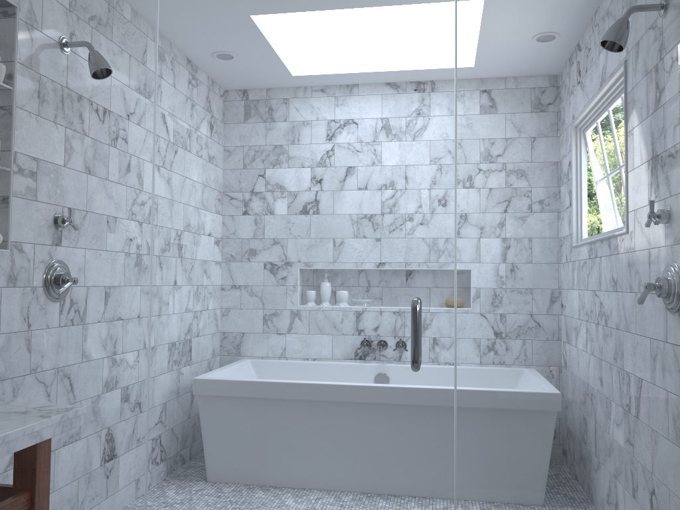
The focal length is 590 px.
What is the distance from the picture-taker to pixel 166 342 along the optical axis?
196 inches

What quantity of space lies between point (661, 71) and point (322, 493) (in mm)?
4324

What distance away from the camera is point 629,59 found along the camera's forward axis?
5.22 metres

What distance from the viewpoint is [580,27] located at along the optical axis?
5923mm

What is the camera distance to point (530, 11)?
5.82 m

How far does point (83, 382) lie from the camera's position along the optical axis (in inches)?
169

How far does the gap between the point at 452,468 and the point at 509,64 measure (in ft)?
13.8

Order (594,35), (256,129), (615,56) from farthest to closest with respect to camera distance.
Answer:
(256,129)
(594,35)
(615,56)

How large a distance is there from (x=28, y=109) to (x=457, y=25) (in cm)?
440

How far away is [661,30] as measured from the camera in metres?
4.97

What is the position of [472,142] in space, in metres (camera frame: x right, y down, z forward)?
(1.40, -1.19, 6.24)

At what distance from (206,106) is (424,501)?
4.47 meters

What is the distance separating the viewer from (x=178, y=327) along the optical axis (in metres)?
5.14

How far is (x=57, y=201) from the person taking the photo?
15.7 ft

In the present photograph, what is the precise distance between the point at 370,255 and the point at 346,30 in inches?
104

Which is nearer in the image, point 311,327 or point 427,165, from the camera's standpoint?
point 311,327

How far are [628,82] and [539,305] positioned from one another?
213 cm

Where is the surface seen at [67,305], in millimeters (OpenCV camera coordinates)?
(-2065, 380, 4461)

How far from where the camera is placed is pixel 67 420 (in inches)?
57.5

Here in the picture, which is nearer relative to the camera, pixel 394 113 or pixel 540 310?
pixel 540 310

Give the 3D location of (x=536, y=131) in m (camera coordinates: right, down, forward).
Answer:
(2.08, -1.31, 6.24)

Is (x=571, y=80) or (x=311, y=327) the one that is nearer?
(x=311, y=327)

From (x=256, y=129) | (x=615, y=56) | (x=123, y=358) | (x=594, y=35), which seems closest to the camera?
(x=123, y=358)
